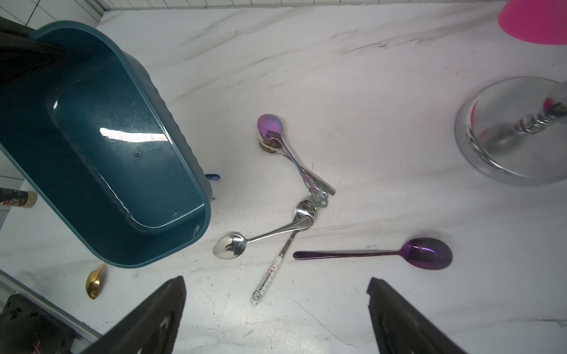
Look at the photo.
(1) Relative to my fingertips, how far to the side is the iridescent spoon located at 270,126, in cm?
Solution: Best guess: 1.2 centimeters left.
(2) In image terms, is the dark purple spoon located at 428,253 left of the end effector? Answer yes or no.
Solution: no
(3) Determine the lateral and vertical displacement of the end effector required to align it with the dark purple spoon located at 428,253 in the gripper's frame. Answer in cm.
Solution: Shift 19.8 centimeters right and 11.1 centimeters down.
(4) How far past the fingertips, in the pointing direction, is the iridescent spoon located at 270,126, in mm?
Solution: The iridescent spoon located at 270,126 is 303 millimeters ahead.
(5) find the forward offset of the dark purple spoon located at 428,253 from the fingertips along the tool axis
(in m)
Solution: 0.129 meters forward.
